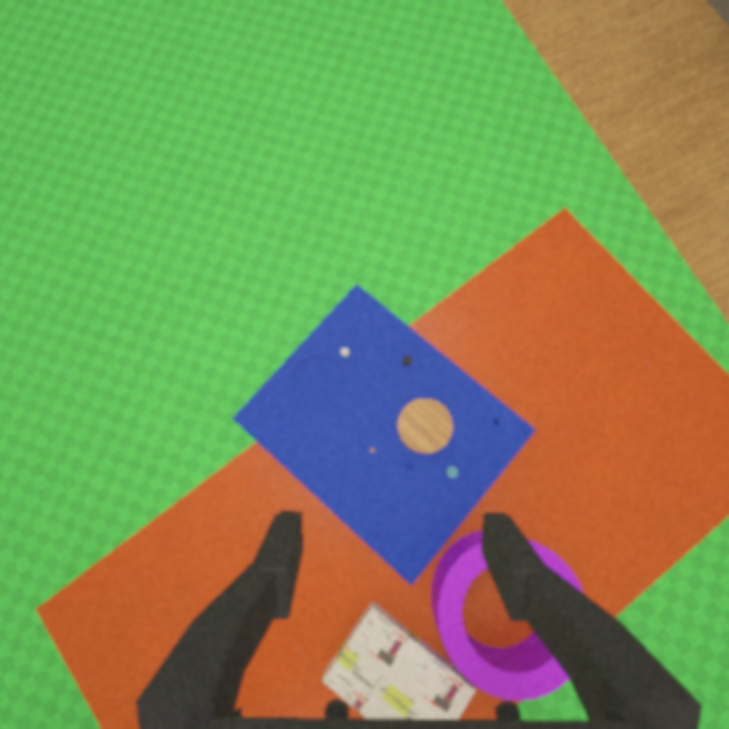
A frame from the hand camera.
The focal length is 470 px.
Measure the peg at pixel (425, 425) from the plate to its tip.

Approx. 0.4 inches.

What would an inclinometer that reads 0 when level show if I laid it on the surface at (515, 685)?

Approx. 0 deg.

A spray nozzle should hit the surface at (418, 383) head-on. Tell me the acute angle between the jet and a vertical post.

Approx. 0 deg.

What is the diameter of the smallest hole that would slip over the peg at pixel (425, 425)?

Approx. 1.9 inches.

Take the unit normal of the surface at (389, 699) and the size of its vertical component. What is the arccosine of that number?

Approx. 0 deg.

